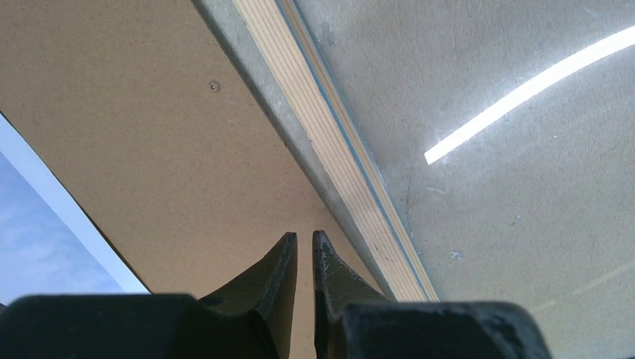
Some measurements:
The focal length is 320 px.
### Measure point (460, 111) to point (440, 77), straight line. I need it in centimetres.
1.9

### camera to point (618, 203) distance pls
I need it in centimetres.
16.4

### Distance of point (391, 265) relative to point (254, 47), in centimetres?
13.3

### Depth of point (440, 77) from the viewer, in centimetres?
14.3

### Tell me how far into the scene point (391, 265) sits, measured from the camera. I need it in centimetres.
18.1

